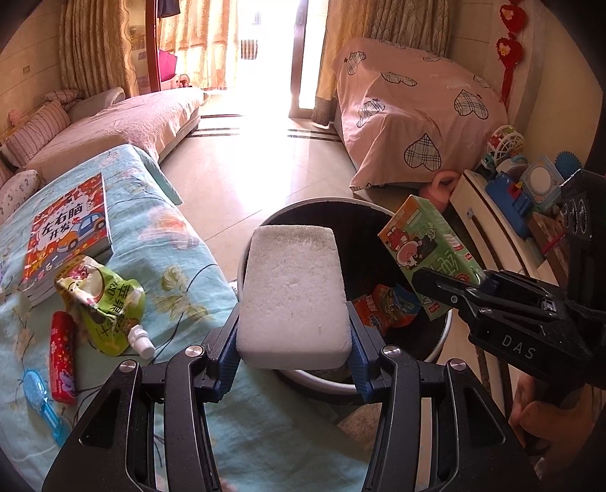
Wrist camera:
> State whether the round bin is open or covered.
The bin is open, with no lid on it.
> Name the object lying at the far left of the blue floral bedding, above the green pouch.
a red children's book
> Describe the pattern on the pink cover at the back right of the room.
checked hearts
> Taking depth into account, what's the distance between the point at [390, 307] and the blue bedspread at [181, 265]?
8.8 in
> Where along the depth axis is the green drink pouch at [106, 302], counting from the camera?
6.3 in
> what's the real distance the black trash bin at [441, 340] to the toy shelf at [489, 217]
36.2 in
